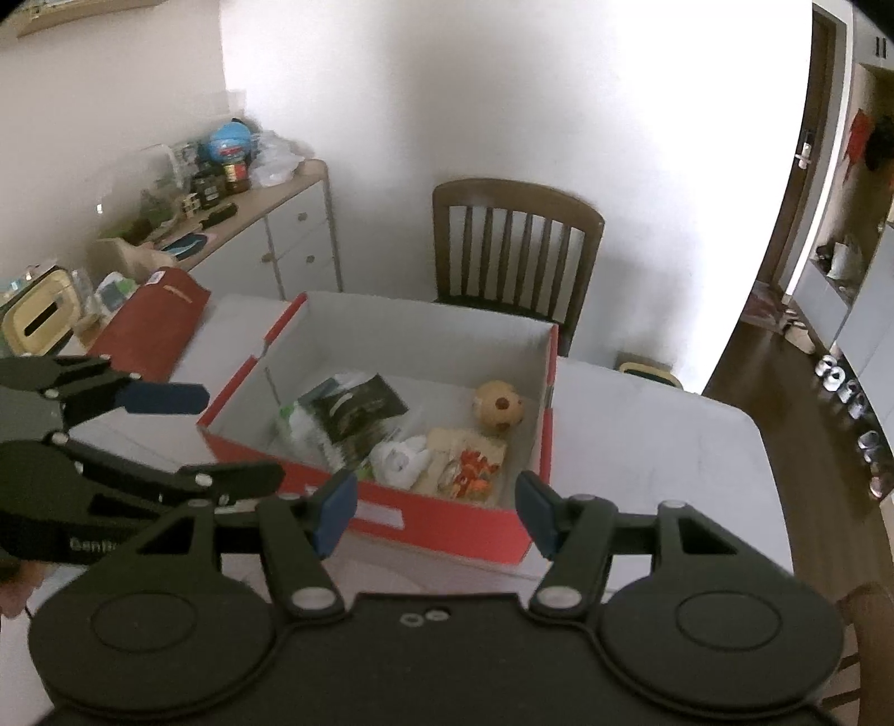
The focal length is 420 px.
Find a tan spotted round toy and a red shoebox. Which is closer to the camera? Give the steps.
Tan spotted round toy: at (498, 406), depth ≈ 39.0 cm
Red shoebox: at (433, 354), depth ≈ 45.8 cm
Comparison: 39.0 < 45.8
Closer: tan spotted round toy
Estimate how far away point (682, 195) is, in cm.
85.3
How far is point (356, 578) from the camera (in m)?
0.322
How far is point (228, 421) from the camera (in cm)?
33.9
